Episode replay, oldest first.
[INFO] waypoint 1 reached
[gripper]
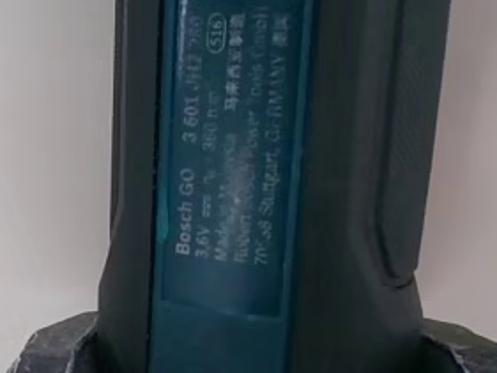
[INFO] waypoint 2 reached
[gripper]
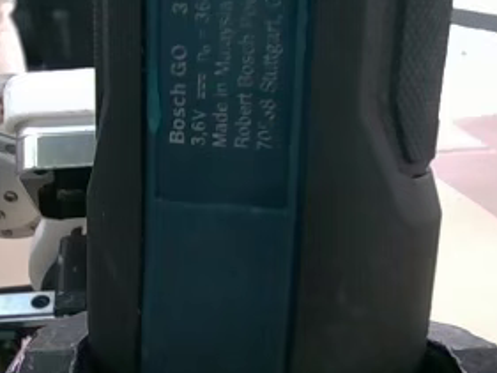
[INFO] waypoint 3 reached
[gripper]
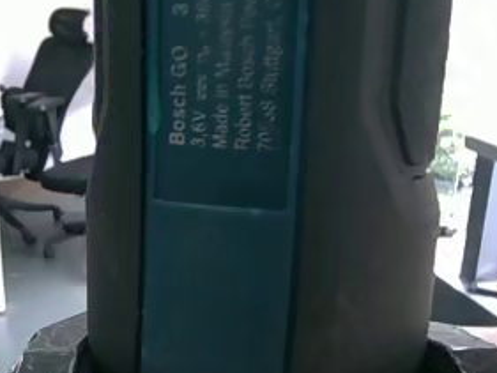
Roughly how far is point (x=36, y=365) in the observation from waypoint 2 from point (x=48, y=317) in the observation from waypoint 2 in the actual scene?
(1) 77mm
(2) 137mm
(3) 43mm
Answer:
2
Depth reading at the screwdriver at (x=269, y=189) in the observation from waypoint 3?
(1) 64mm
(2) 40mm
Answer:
1
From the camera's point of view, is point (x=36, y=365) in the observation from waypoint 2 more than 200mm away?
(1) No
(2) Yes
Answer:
1
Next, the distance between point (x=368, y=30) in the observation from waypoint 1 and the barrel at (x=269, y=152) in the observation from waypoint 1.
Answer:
15mm.
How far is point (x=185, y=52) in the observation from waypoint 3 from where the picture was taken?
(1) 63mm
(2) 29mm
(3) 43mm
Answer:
1
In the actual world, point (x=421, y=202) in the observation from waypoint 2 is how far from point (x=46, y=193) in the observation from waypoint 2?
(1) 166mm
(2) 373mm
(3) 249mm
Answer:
1
